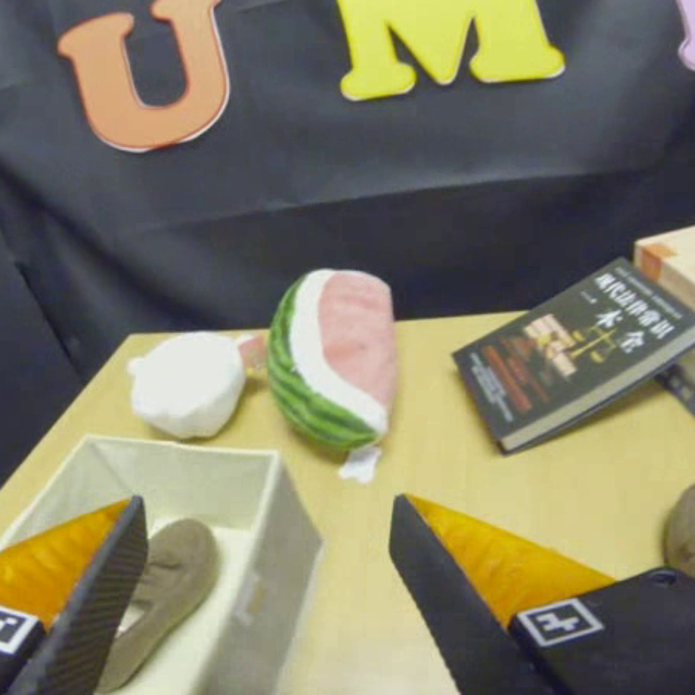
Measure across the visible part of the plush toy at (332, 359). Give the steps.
True size ≈ 14.3 cm
Edge pixels: (267, 359), (395, 359)
Apparent size = 395 - 267 = 128 px
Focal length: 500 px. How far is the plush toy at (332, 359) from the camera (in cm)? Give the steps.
Distance from the camera = focal length · true size / apparent size = 500 · 14.3 / 128 = 55.9 cm
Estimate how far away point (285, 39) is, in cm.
68.5
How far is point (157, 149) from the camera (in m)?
0.818
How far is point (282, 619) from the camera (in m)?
0.310
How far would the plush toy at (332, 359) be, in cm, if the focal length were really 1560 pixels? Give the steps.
Distance from the camera = focal length · true size / apparent size = 1560 · 14.3 / 128 = 174.3 cm
